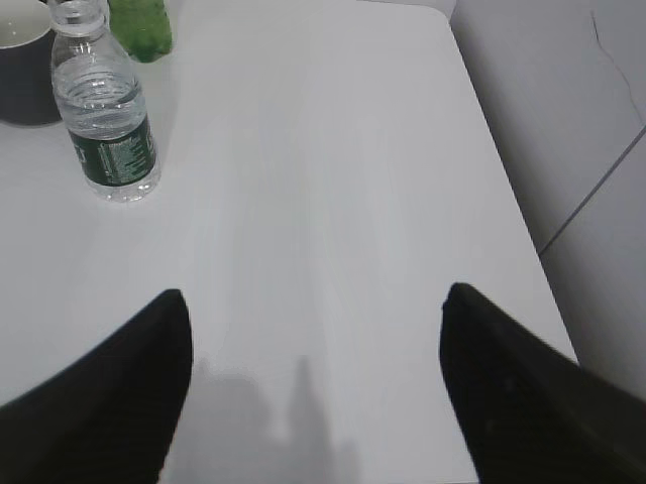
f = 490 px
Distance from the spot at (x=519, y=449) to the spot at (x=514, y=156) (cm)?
approx. 48.1 centimetres
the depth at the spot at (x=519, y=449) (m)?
approx. 0.083 metres
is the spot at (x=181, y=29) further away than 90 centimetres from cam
nope
